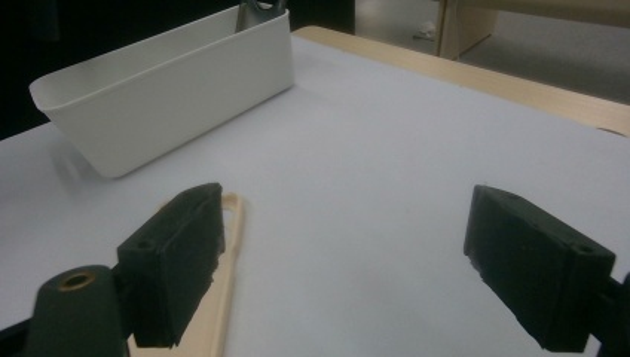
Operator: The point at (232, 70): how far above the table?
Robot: ~2.4 inches
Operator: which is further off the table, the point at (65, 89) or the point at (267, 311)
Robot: the point at (65, 89)
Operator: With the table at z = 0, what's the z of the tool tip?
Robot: ~5.1 inches
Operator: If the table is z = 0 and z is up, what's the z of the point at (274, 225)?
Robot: ~0.0 inches
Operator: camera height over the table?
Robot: ~8.4 inches
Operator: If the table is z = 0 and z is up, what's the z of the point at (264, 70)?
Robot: ~1.7 inches
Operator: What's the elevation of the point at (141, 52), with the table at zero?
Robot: ~3.2 inches
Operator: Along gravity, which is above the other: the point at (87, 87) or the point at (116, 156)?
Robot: the point at (87, 87)
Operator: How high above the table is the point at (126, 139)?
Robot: ~1.6 inches
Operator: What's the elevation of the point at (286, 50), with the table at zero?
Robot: ~2.1 inches
